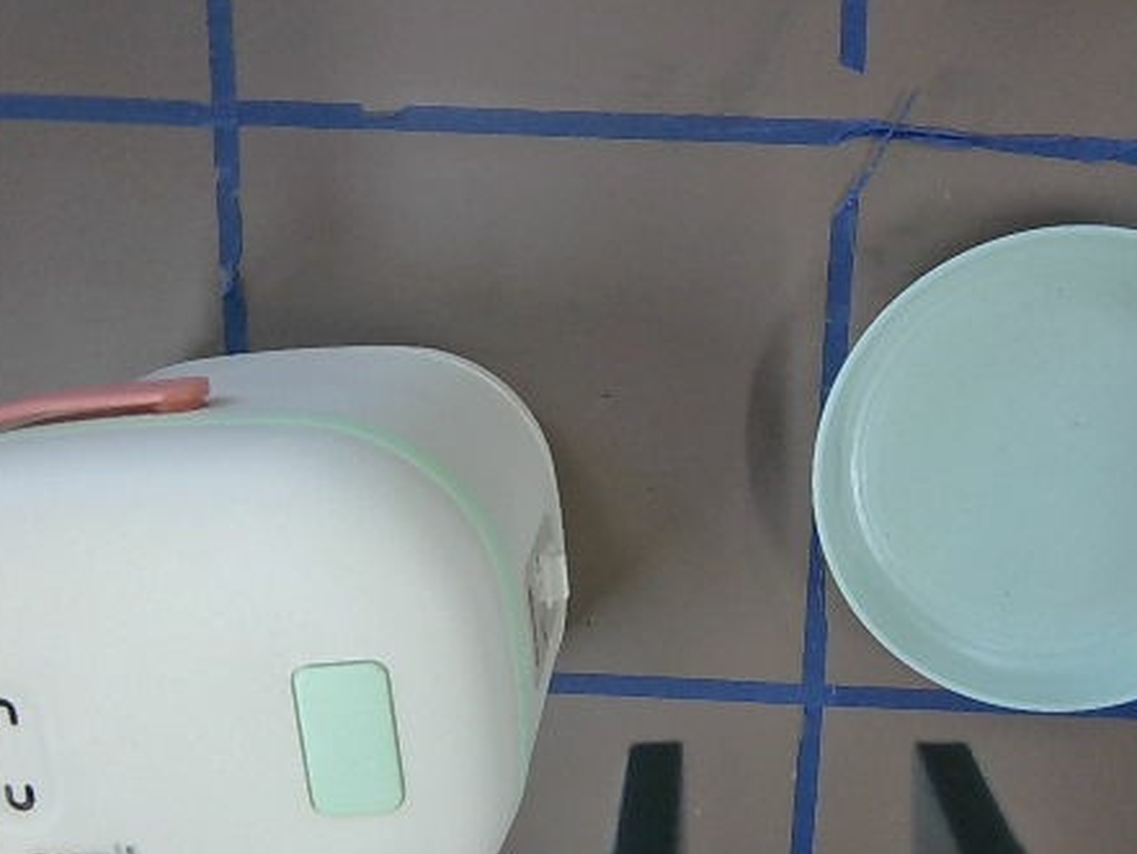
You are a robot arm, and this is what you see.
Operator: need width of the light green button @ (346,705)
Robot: About 0.026 m across.
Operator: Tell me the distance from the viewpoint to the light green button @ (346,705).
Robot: That's 0.321 m.
